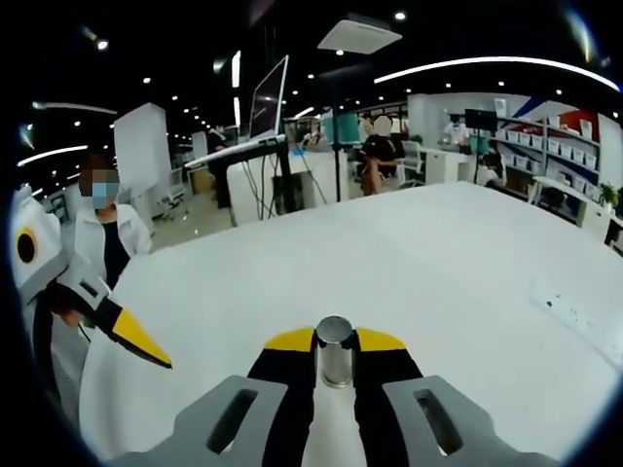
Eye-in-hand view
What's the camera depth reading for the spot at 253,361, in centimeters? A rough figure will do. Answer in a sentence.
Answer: The camera is 14 centimetres from the spot at 253,361.
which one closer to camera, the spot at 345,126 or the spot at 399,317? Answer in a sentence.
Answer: I'd say the spot at 399,317.
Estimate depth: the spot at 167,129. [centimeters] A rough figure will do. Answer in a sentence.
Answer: It's 312 centimetres away.
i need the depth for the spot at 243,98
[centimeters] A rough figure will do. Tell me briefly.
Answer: 379 centimetres, roughly.
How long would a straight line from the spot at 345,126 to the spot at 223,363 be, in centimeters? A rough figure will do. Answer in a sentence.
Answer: The distance is about 177 centimetres.
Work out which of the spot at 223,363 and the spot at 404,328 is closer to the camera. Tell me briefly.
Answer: Going with the spot at 223,363.
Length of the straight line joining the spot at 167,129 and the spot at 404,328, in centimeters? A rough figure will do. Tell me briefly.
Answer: Close to 526 centimetres.
